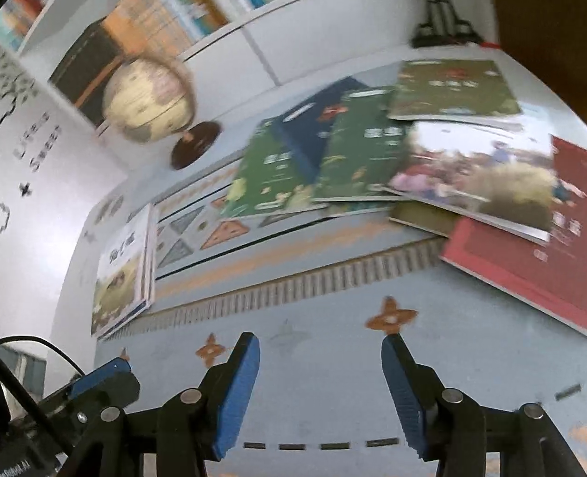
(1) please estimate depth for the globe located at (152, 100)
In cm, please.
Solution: 41.0 centimeters
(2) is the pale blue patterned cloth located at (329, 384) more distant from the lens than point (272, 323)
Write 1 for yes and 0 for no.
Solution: 0
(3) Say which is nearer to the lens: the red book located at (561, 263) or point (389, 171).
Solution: The red book located at (561, 263)
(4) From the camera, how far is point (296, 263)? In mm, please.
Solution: 299 millimeters
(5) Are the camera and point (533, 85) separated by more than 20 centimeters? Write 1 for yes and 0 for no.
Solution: 1
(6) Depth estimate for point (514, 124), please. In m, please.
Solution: 0.241 meters
